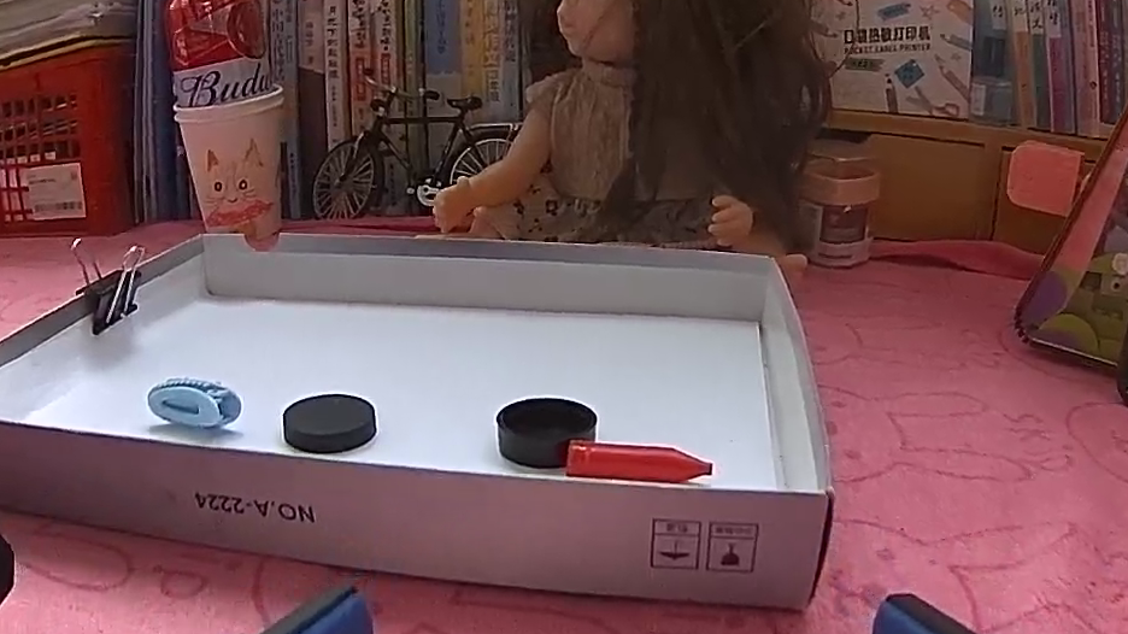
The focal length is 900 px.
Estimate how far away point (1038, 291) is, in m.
0.400
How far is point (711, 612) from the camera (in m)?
0.228
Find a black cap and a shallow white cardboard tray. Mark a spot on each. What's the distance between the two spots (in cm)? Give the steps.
Black cap: pixel (545, 434), depth ≈ 29.6 cm
Shallow white cardboard tray: pixel (401, 514), depth ≈ 22.5 cm
Gap across the image ≈ 3.5 cm
Depth gap = 29.6 − 22.5 = 7.1 cm
Straight-line distance = √(gap across the image² + depth gap²) = √(3.5² + 7.1²) = 7.9 cm
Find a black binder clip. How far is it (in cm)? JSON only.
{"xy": [112, 304], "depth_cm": 35.5}
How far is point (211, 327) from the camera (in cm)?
39.9
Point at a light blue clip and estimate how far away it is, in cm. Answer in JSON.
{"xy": [192, 406], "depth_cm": 29.8}
